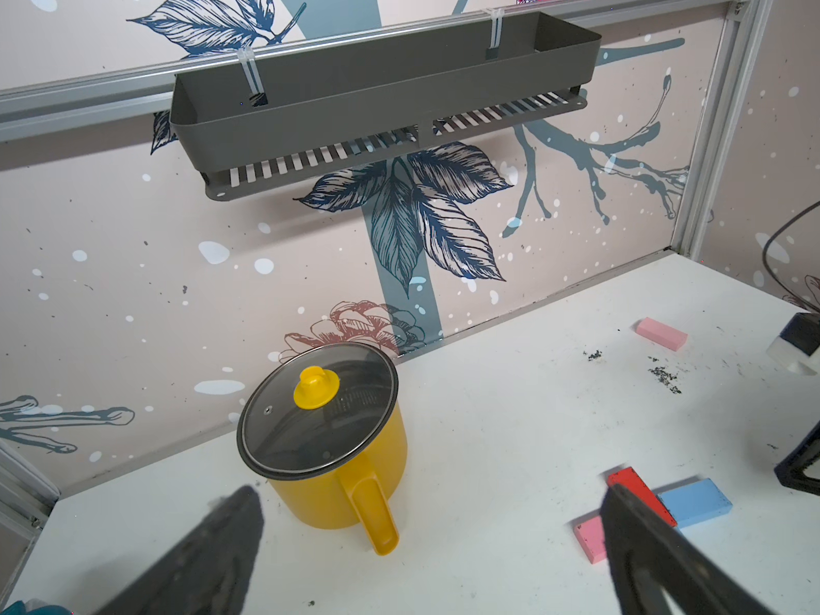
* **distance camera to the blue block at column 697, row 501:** 13.6 inches
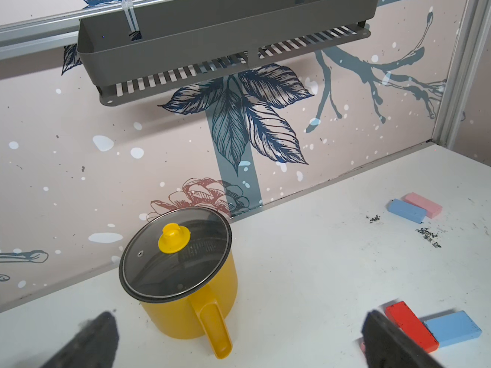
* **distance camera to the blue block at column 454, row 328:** 13.1 inches
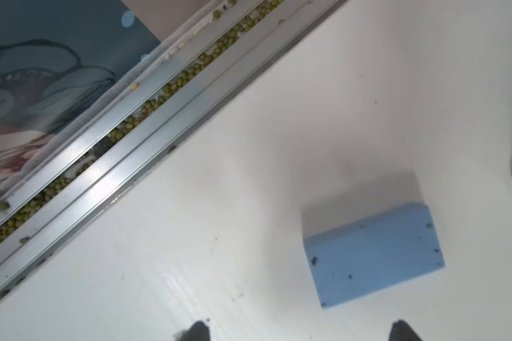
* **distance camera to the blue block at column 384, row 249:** 5.0 inches
